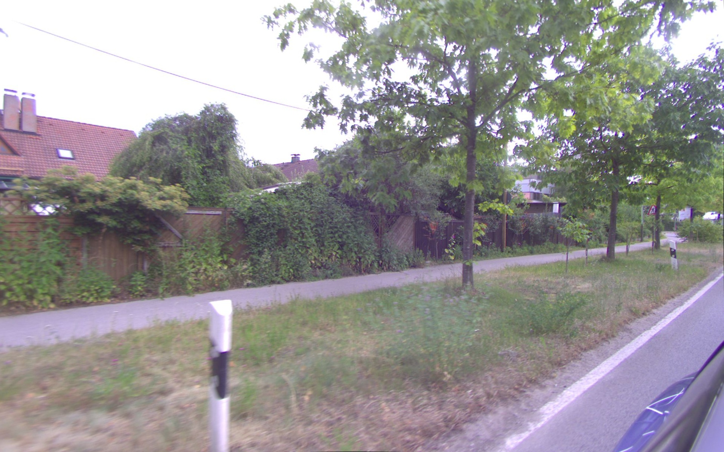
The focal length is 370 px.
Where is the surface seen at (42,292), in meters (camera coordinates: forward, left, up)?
(6.79, 5.71, -1.24)

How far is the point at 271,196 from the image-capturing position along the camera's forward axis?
10652 mm

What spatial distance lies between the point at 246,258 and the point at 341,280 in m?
2.66

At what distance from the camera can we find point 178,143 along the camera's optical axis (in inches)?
447

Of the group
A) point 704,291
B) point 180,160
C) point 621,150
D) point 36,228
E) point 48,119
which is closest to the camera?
point 36,228

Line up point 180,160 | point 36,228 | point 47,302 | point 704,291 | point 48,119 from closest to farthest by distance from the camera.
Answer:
point 47,302 → point 36,228 → point 704,291 → point 180,160 → point 48,119

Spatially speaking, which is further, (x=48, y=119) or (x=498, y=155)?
(x=48, y=119)

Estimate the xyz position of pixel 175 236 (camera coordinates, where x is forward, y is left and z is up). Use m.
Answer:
(9.02, 4.39, -0.34)

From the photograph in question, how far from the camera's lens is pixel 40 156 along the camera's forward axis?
22028 mm

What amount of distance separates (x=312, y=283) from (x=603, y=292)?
621 cm

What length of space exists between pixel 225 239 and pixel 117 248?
2.41 meters

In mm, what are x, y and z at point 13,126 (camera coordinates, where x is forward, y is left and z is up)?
(23243, 21337, 5695)

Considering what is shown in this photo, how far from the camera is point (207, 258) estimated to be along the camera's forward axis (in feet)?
30.2

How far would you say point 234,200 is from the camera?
10.2m

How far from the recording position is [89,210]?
25.4 ft

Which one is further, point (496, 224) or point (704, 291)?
point (496, 224)

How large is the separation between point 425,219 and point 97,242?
10.8m

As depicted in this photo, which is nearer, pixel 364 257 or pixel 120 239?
pixel 120 239

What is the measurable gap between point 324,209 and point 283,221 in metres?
1.57

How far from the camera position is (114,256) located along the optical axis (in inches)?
322

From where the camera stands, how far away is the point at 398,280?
9933 millimetres

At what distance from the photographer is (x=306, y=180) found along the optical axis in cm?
1192

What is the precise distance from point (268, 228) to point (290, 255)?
3.18ft
